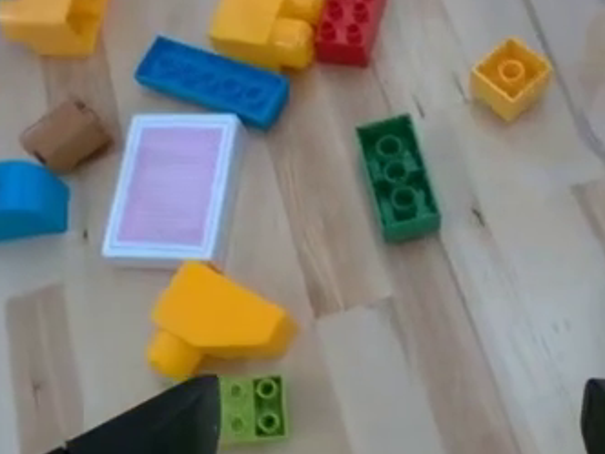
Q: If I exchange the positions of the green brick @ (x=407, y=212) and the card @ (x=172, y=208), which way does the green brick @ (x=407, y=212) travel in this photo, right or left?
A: left
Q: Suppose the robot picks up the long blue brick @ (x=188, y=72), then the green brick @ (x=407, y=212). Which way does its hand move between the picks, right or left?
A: right
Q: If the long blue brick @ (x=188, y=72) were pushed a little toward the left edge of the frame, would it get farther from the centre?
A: yes
